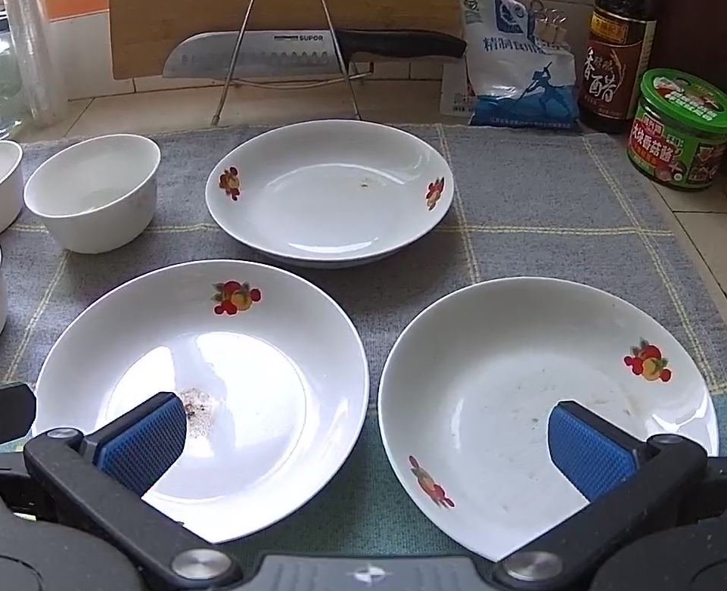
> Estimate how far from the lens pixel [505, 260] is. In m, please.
0.395
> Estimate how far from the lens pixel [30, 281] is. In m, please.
0.380
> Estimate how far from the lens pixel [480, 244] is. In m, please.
0.408
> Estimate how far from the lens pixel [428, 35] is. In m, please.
0.506
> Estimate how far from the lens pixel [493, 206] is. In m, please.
0.441
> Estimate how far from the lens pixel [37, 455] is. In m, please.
0.077
